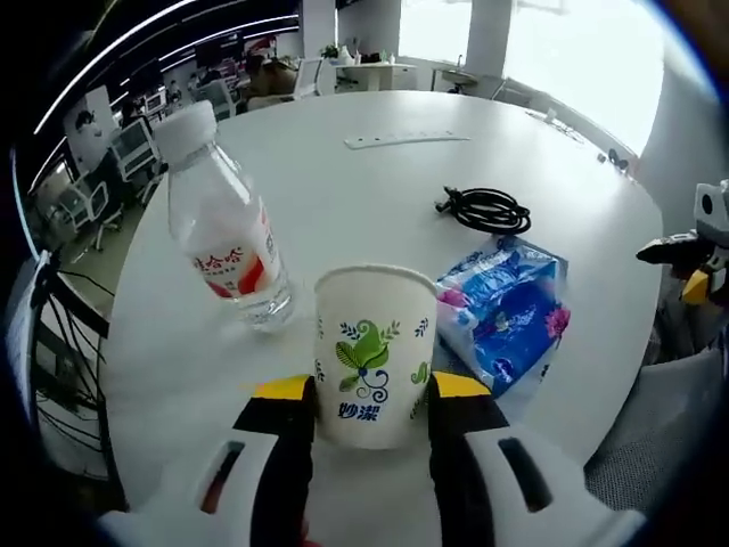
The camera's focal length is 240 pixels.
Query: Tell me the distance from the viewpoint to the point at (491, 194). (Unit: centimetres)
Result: 29.8 cm
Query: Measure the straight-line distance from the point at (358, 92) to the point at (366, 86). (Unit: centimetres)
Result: 315.4 cm
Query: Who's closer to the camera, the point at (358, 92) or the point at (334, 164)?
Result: the point at (334, 164)
